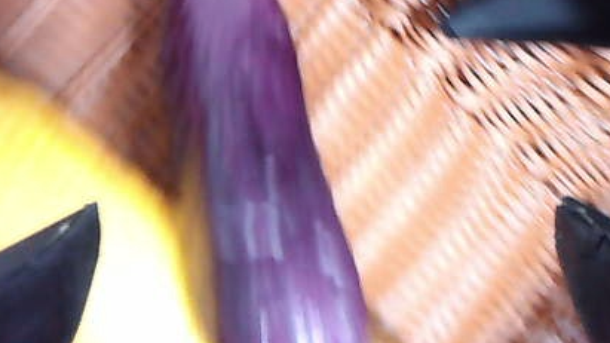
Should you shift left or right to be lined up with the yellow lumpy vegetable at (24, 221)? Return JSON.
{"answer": "left"}
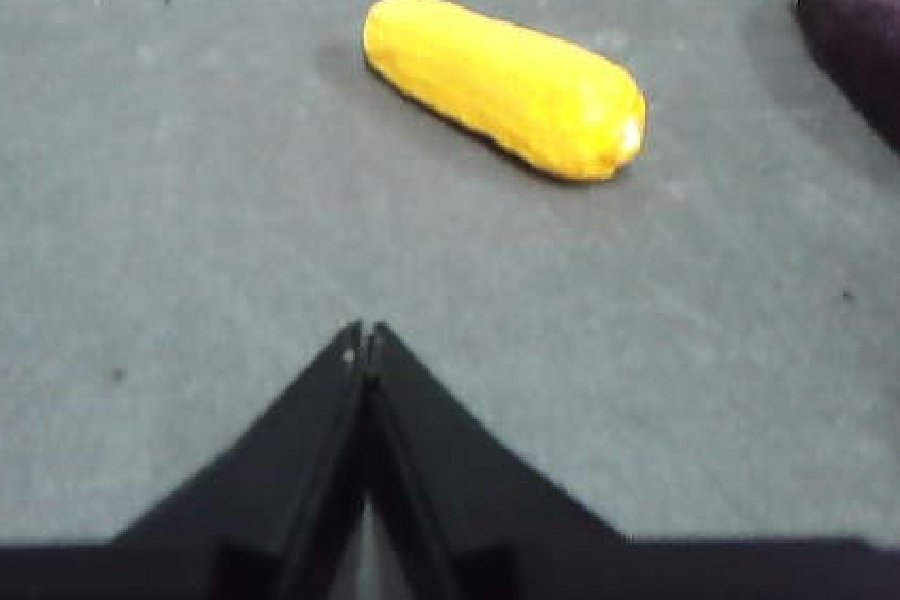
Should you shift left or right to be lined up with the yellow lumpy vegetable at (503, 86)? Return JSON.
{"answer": "right"}
